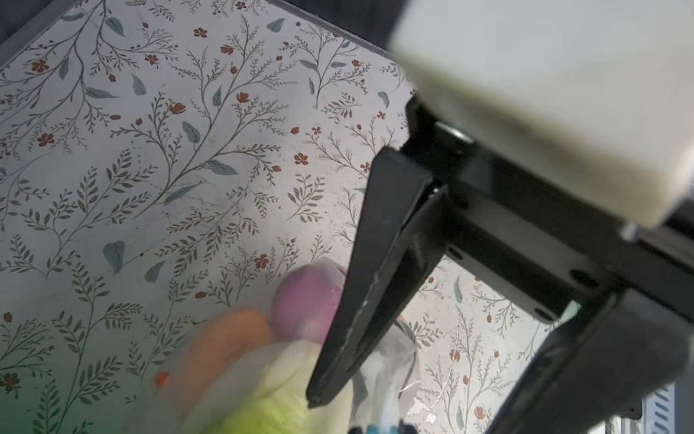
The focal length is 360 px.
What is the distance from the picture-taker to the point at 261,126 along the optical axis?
0.460 m

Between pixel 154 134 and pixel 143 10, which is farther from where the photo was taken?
pixel 143 10

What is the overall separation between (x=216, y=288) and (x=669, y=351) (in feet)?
1.179

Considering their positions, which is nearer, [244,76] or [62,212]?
[62,212]

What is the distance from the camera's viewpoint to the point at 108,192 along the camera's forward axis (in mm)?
395

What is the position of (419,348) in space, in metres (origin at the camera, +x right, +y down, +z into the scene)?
(0.078, 0.130, 0.374)

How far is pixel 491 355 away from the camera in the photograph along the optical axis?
38.3 cm

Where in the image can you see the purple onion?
(303, 305)

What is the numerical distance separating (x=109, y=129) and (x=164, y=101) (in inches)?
2.54

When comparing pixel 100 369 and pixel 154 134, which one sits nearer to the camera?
pixel 100 369

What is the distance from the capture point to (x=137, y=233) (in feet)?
1.253

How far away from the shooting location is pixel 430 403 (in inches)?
13.91

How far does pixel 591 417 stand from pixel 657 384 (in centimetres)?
1.6

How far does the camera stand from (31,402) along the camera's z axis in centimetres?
31.0

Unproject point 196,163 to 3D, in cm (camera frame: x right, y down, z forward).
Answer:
(-16.4, -5.4, 42.5)

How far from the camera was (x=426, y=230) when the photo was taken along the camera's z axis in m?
0.123

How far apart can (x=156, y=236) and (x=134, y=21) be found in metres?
0.277

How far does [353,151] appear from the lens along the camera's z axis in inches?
18.40
